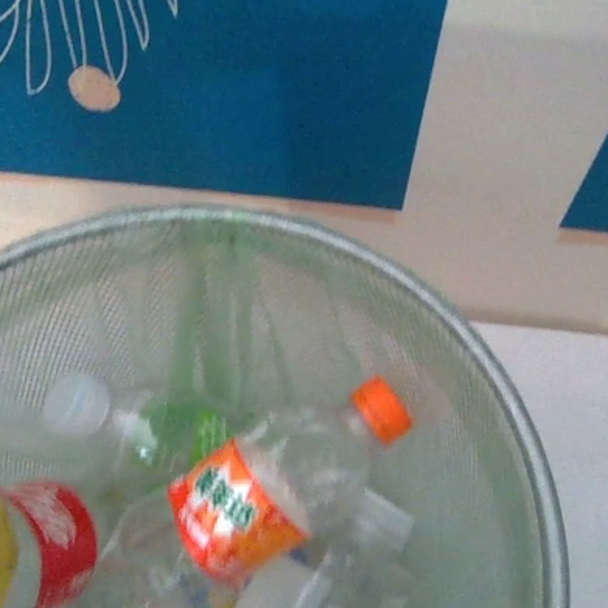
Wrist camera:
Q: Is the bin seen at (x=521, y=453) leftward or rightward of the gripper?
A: right
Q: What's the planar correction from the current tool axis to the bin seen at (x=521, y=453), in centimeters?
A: right by 7 cm, down by 7 cm
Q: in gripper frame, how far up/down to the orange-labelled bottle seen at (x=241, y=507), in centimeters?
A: down by 12 cm
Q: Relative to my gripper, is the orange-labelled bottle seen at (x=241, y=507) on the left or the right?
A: left
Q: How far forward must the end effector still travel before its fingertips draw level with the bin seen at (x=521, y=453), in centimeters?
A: 10 cm
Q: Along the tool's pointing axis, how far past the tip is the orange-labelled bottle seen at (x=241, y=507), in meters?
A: 0.13 m
